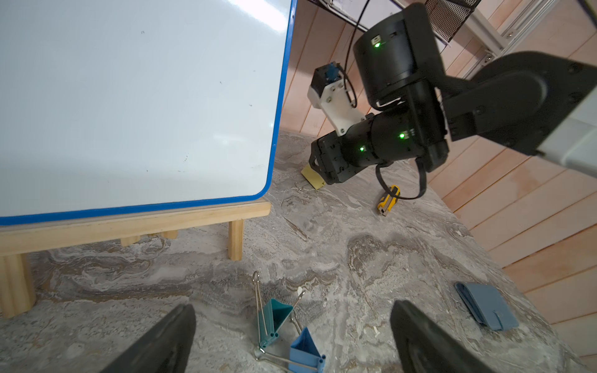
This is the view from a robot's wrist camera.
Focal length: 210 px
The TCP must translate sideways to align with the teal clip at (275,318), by 0.018 m to the left.
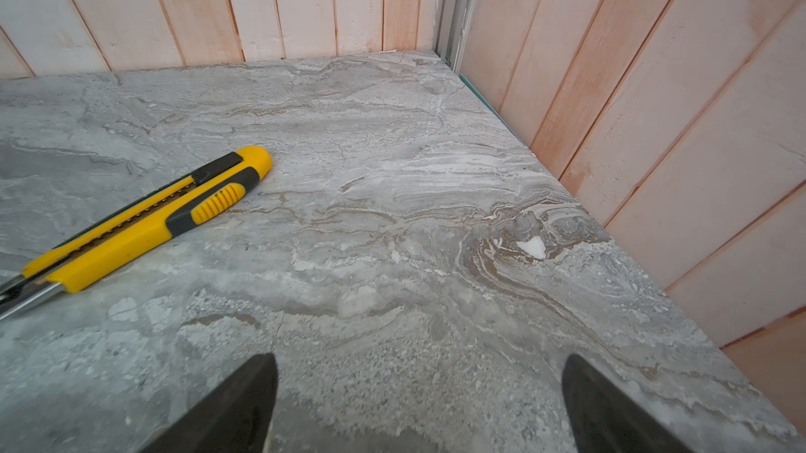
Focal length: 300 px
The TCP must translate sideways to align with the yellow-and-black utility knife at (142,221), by 0.167 m to the left.
